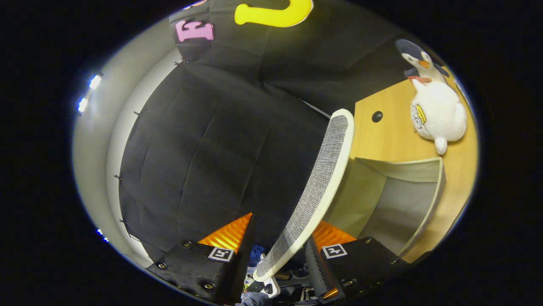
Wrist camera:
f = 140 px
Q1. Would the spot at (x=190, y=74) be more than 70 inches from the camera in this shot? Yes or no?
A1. No.

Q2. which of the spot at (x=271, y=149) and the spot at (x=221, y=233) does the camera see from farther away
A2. The spot at (x=271, y=149).

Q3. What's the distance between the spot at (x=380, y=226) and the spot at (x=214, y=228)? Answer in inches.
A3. 35.3 inches.

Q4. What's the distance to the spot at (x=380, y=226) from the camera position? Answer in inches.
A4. 9.6 inches.

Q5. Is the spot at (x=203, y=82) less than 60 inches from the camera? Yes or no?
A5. Yes.

